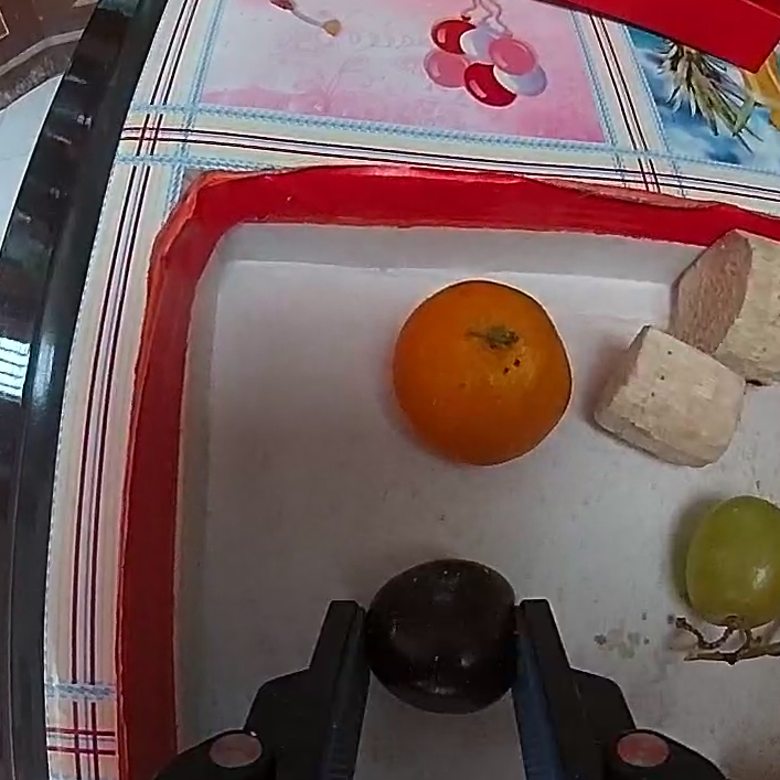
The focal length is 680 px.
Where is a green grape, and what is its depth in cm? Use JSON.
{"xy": [744, 561], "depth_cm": 12.5}
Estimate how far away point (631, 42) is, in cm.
21.4
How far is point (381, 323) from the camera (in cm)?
15.2
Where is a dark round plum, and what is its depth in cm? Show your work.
Position in the image: (440, 621)
Endpoints: (441, 559), (441, 713)
Apparent size = 713 - 559 = 154 px
Real size ≈ 2.7 cm
Depth = focal length × real size / apparent size = 680 × 2.7 / 154 = 11.9 cm
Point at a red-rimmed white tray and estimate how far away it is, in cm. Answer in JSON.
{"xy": [162, 384], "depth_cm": 11.8}
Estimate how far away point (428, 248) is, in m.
0.152
